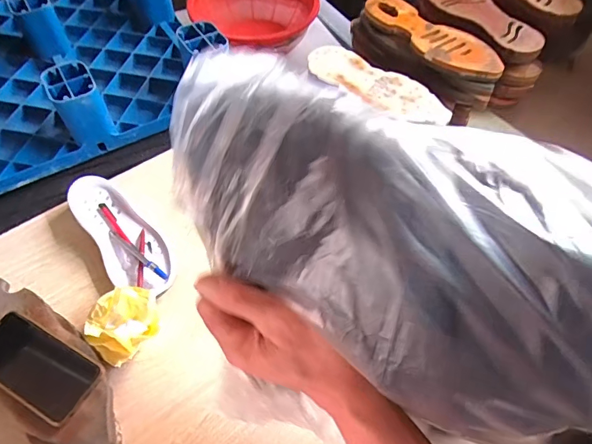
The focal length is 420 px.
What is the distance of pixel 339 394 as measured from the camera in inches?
10.71

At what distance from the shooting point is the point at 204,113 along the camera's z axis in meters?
0.263

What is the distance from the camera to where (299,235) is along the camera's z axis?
0.241 metres

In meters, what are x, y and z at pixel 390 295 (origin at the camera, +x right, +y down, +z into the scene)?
(0.050, 0.039, 0.225)

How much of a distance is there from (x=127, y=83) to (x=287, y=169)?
33.63 inches

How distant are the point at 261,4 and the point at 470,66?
40.21 inches

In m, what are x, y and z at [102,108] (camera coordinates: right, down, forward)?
(-0.366, -0.215, 0.805)

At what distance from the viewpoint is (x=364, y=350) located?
9.57 inches

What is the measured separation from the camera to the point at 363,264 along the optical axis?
0.223 m

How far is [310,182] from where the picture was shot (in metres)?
0.225

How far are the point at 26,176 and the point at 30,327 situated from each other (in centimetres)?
36.6

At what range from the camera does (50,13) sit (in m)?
0.970

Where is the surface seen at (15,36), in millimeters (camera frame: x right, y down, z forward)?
(-683, -451, 1033)

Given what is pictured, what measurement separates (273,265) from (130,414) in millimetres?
414

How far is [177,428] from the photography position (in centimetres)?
53.8

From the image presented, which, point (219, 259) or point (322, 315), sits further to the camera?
point (219, 259)

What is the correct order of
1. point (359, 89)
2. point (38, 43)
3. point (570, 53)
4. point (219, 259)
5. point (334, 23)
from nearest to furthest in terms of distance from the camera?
point (219, 259), point (359, 89), point (570, 53), point (38, 43), point (334, 23)

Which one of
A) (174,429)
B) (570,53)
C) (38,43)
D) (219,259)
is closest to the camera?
(219,259)

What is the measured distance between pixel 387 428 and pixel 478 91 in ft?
2.094

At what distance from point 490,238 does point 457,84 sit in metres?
0.603

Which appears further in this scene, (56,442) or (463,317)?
(56,442)

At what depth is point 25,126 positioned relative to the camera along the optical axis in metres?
0.875

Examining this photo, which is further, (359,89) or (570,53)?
(570,53)
